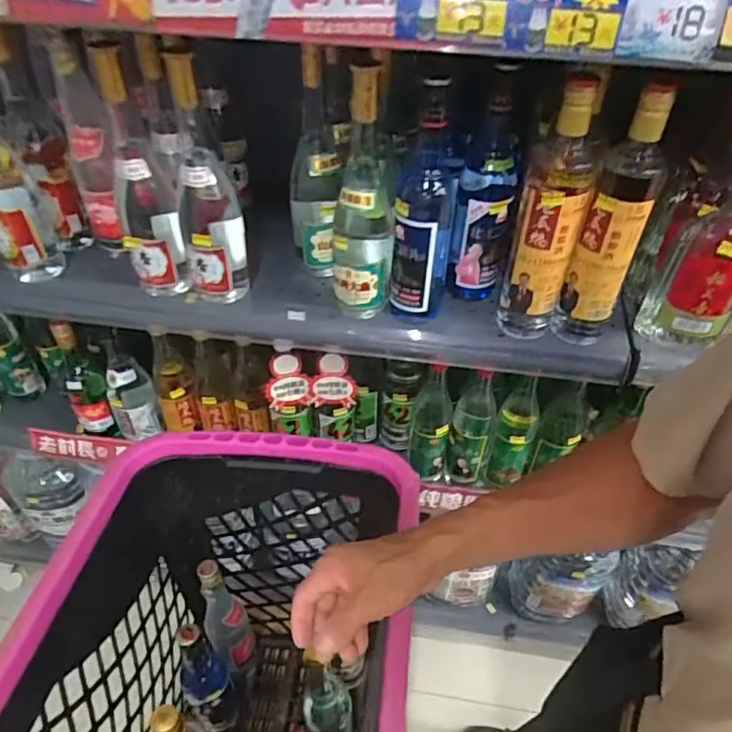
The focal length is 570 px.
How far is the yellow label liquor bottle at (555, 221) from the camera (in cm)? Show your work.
Edge pixels: (585, 72), (519, 338)
Physical size ≈ 29.0 cm
Size in pixels = √((585 - 519)² + (338 - 72)²) = 274 px
Depth = focal length × physical size / size in pixels = 570 × 29.0 / 274 = 60.3 cm
